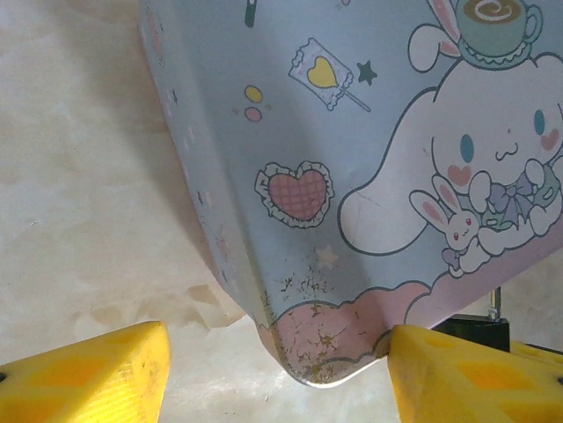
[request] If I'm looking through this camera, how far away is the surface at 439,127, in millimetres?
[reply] approx. 91 mm
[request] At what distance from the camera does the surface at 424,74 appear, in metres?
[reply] approx. 0.088 m
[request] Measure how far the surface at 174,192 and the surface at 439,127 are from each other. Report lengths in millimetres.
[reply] approx. 99 mm
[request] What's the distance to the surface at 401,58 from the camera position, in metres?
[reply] approx. 0.085 m
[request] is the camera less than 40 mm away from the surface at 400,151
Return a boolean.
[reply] false
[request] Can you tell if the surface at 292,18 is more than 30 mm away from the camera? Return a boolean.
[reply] true
